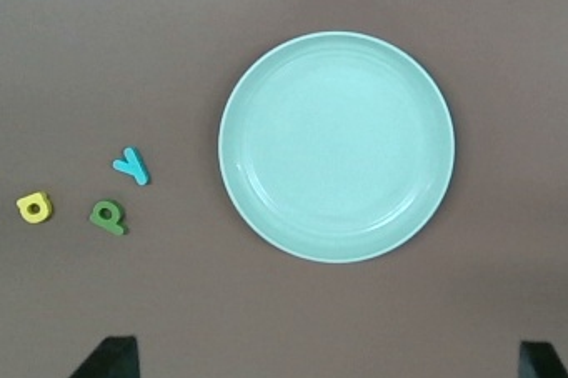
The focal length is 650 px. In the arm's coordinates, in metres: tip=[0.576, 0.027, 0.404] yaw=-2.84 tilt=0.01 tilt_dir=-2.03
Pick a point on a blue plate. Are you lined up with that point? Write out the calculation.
Blue plate: at (337, 135)
Where the gripper would land: (356, 140)
Gap right in the image ≈ -0.017 m
Gap up in the image ≈ 0.004 m
Image right, in the arm's axes = (cos(yaw), sin(yaw)) = (cos(-2.84), sin(-2.84)) = (-0.955, -0.297)
Image up, in the arm's axes = (-sin(yaw), cos(yaw)) = (0.297, -0.955)
Move = gap right * image right + gap up * image up = -0.017 * (-0.955, -0.297) + 0.004 * (0.297, -0.955) = (0.017, 0.001) m
Target = tip + move = (0.576, 0.027) + (0.017, 0.001) = (0.593, 0.028) m
Distance to move = sqrt(0.017^2 + 0.001^2) = 0.017 m
Lined up (within 0.02 m)? 0.017 < 0.02, so yes
